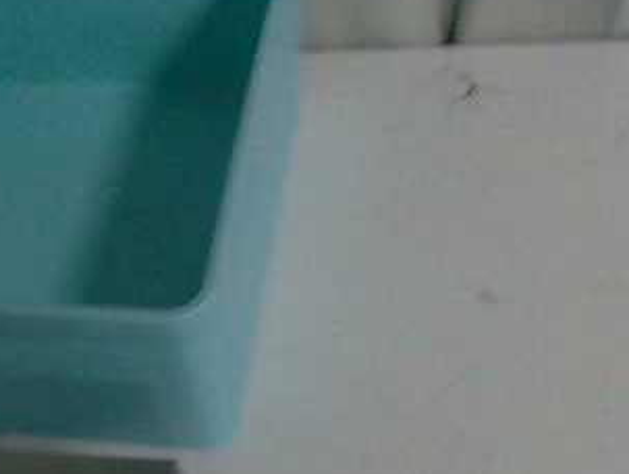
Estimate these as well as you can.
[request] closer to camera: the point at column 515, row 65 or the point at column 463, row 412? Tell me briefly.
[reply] The point at column 463, row 412, by the look of it.
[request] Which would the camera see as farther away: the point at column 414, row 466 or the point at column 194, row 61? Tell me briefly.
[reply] The point at column 194, row 61.
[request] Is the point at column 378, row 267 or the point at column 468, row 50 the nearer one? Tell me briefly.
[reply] The point at column 378, row 267, it seems.
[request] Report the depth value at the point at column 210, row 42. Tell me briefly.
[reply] Looks like 43.7 cm.
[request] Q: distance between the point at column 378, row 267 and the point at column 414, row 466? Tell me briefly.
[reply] My estimate is 10.1 cm.
